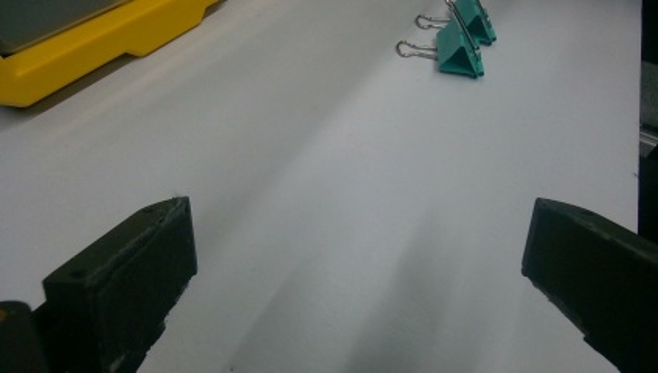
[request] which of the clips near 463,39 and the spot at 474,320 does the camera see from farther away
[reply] The clips near 463,39
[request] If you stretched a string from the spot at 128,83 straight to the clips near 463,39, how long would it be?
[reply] 20.5 centimetres
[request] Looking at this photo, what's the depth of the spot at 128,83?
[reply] 19.5 centimetres
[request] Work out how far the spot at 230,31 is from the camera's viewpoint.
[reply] 23.1 centimetres
